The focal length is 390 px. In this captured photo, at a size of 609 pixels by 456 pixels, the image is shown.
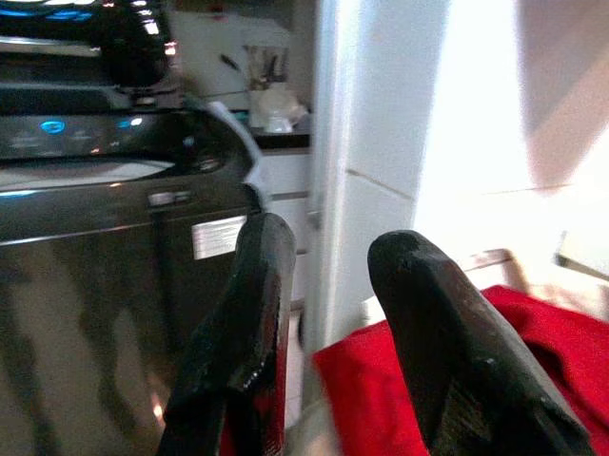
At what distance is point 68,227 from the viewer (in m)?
0.420

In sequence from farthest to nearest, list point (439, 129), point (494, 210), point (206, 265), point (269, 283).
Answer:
point (206, 265) > point (494, 210) > point (439, 129) > point (269, 283)

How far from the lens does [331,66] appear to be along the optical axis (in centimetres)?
41.6

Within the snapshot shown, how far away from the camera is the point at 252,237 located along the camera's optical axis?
91mm

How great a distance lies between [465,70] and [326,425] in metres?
0.296

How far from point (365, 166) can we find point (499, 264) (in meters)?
0.162

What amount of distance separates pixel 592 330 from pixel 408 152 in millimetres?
189

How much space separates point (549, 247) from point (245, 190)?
393 millimetres

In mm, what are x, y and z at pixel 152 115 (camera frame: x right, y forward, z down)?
(-315, 808, -227)

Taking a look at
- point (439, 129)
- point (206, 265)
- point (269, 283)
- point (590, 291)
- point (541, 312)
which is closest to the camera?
point (269, 283)

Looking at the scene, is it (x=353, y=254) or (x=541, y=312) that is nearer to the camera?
(x=541, y=312)

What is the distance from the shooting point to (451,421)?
0.064 m

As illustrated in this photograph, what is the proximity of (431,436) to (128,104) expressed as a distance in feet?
2.829

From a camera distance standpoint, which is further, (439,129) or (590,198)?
(590,198)

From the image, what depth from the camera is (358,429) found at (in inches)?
8.18

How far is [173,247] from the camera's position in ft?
1.585

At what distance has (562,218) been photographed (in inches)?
18.20

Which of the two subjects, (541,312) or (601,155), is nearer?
(541,312)

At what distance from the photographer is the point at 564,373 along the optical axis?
7.59 inches

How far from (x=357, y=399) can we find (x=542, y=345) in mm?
103

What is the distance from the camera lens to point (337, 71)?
0.413m

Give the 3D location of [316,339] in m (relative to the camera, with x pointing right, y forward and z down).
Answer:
(0.021, 0.565, 0.173)

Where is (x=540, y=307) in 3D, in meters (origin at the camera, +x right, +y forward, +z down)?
(0.141, 0.223, 0.050)
